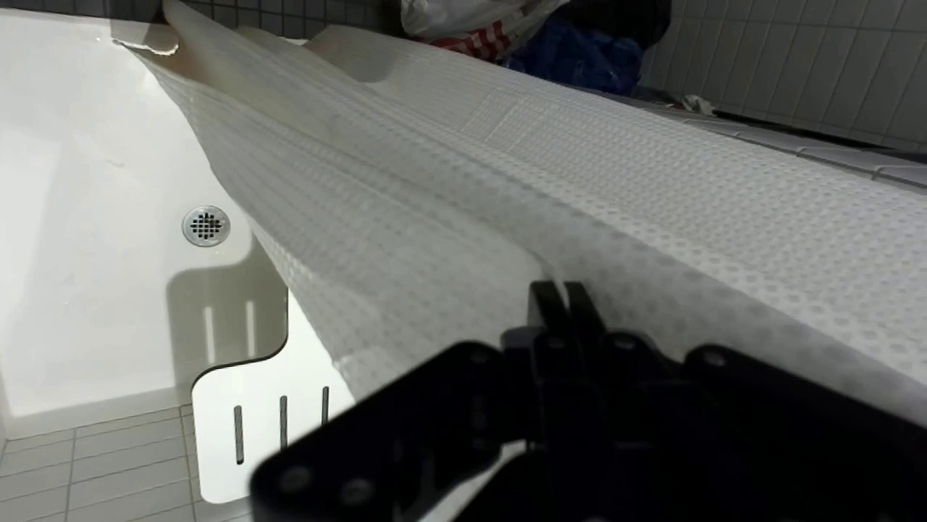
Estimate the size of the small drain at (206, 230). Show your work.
Actual size ≈ 11.0 cm
Edge pixels: (206, 206), (206, 246)
Size in pixels = 246 - 206 = 40 px
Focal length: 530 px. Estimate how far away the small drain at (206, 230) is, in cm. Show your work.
Depth = focal length · actual size / size in pixels = 530 · 11.0 / 40 = 145.8 cm
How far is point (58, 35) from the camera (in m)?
1.10
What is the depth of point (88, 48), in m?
1.14
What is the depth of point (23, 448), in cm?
125.2
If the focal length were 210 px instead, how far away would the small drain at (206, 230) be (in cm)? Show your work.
Depth = focal length · actual size / size in pixels = 210 · 11.0 / 40 = 57.8 cm
